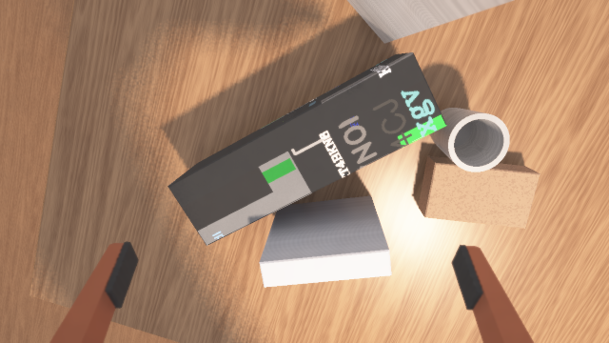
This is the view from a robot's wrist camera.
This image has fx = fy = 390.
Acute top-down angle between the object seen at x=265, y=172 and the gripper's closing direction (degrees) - 30 degrees
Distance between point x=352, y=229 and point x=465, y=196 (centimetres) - 8.9 cm
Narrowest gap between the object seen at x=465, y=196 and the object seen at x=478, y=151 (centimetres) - 0.5 cm
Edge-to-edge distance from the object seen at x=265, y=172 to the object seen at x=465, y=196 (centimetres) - 3.0 cm
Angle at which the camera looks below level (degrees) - 74 degrees
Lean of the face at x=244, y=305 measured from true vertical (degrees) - 90 degrees
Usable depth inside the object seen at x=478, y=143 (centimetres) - 4.7 cm
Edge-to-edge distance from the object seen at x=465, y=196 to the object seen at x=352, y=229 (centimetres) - 3.4 cm
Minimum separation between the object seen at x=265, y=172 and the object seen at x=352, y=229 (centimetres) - 1.3 cm
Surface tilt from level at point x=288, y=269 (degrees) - 0 degrees
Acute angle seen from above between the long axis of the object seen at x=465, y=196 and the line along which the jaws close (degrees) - 5 degrees
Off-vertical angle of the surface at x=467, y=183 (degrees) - 90 degrees
